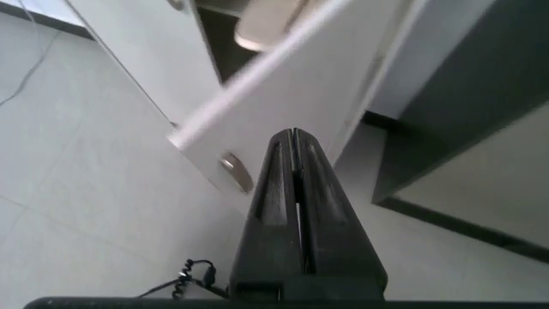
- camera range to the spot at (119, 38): 67 cm
